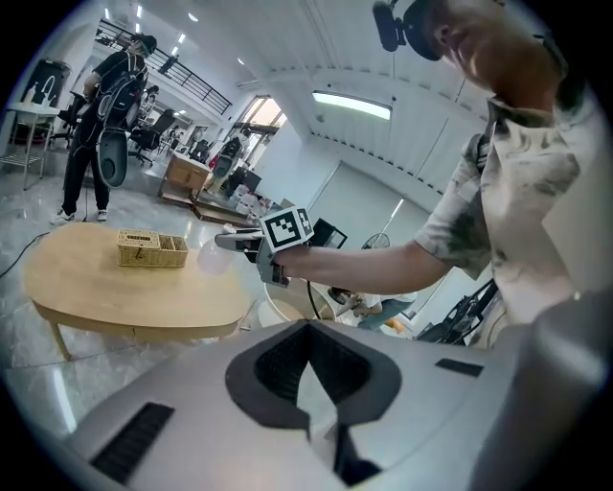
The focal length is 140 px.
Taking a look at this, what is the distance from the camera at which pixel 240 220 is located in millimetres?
3015

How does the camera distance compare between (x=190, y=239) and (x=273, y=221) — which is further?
(x=190, y=239)

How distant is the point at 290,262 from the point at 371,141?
3365mm

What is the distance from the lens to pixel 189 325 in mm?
391

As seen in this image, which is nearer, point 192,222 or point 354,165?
point 192,222

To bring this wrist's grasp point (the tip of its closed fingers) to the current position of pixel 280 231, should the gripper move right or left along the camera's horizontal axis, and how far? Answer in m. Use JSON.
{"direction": "left", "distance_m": 0.054}

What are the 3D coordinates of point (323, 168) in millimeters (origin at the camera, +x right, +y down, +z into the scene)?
(427, -2022, 3516)

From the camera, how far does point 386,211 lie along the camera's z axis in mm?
3063

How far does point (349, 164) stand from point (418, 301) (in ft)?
11.902

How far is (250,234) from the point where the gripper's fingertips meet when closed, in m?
0.211

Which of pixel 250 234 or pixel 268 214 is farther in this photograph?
pixel 268 214

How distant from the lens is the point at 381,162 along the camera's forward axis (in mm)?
2884

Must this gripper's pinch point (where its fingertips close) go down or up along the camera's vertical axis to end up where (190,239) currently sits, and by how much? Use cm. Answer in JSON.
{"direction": "up", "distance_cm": 13.1}

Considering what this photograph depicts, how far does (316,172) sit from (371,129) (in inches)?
68.39

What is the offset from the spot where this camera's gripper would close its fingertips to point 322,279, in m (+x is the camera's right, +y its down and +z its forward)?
(0.023, 0.017, 0.181)

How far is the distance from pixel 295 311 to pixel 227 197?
348.7 cm

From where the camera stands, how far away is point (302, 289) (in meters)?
1.334

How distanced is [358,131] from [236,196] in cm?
312.6

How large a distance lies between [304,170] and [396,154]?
7.576 feet

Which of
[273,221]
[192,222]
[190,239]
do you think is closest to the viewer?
[273,221]

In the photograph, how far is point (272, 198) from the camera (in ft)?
13.113

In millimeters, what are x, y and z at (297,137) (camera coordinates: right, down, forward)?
(-289, -3255, 3772)

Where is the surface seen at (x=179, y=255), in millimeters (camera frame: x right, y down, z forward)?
(-593, 48, 545)

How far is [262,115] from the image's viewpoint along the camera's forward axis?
4959 millimetres

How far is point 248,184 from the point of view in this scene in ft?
11.698

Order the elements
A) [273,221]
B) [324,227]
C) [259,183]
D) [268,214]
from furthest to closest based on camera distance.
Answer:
[259,183], [268,214], [324,227], [273,221]

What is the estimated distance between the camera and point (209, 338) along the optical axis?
1.641 ft
